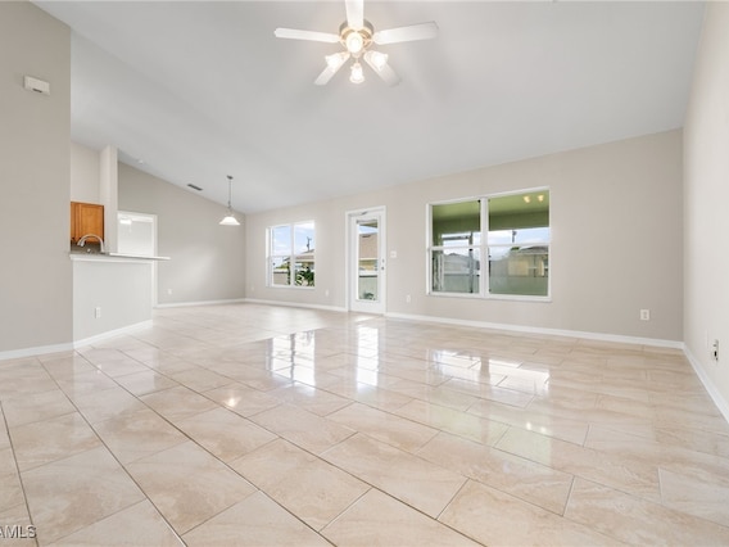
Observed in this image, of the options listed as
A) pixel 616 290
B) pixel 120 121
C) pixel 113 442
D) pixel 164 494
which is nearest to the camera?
pixel 164 494

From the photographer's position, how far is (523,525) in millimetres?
1096

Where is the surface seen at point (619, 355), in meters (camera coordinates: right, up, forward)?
(2.58, -0.83, 3.40)

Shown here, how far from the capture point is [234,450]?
154 cm

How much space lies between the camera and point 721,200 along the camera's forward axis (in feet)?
6.92

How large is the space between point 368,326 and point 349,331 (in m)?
0.50

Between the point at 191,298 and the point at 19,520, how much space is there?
776cm

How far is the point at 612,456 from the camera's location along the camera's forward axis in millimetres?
1536

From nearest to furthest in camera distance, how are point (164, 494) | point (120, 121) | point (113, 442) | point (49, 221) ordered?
point (164, 494) < point (113, 442) < point (49, 221) < point (120, 121)

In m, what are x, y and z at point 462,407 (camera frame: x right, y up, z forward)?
(0.61, -0.83, 2.06)

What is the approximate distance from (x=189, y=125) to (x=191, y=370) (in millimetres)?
4271

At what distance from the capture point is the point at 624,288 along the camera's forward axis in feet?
12.9

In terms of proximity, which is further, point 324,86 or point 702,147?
point 324,86

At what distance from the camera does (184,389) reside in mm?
2321

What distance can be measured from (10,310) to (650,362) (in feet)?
19.9

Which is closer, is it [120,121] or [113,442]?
[113,442]

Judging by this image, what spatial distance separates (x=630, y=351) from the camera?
355cm

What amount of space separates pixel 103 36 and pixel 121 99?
1.38 metres

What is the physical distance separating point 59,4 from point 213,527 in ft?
15.8

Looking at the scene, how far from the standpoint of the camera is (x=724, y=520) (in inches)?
45.1

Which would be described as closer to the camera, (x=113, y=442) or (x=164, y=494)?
(x=164, y=494)

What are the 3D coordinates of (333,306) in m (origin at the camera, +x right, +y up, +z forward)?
(-0.71, -0.72, 7.24)

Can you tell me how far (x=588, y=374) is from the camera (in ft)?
9.07
